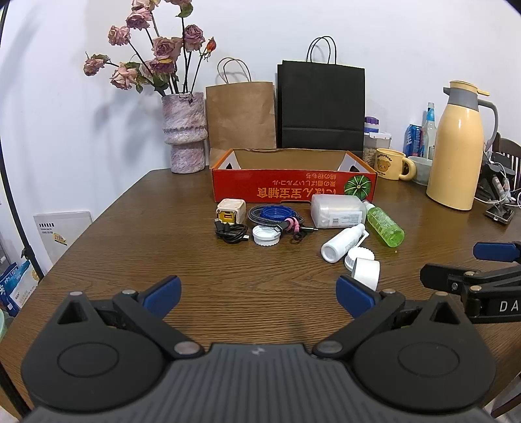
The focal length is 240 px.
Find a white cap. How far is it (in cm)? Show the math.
Pixel: (264, 235)
Edge pixels: (252, 234), (279, 238)
Apparent size = √((279 − 252)² + (238 − 234)²) = 27 px
Actual size ≈ 3.9 cm
Distance from the camera = focal length × actual size / apparent size = 240 × 3.9 / 27 = 34.7 cm
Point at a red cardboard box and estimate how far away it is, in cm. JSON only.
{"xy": [288, 173], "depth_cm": 45.2}
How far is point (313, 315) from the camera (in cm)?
23.0
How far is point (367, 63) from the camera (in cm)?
66.1
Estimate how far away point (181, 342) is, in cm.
6.1
